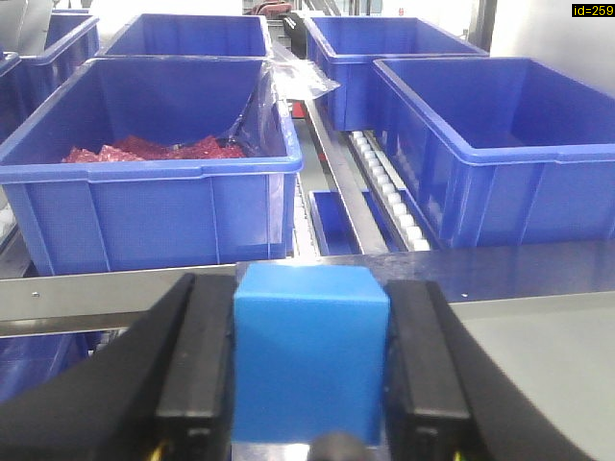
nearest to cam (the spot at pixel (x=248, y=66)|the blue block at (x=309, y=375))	The blue block at (x=309, y=375).
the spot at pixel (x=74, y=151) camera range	71.7cm.
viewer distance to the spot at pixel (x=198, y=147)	79.9cm.
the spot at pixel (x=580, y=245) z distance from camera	63.9cm.
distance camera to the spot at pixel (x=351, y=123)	104.6cm.
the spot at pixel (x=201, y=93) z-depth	94.6cm.
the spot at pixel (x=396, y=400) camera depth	8.8cm.
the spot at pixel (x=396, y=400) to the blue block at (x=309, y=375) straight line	2.5cm.
